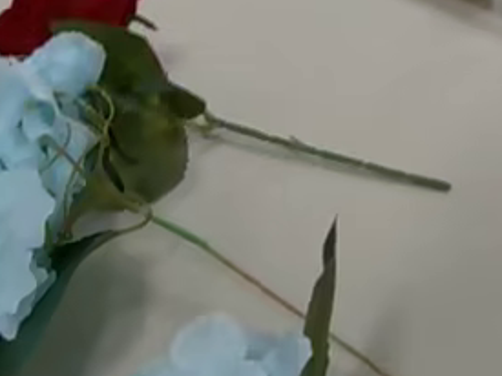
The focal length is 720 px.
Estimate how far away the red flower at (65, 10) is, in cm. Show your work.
Physical size ≈ 8.1 cm
Endpoints: (4, 10), (137, 10)
Size in pixels = 137 - 4 = 133 px
Depth = focal length · physical size / size in pixels = 720 · 8.1 / 133 = 43.8 cm
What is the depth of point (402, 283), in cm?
43.6
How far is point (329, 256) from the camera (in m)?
0.309
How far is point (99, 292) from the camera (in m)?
0.375
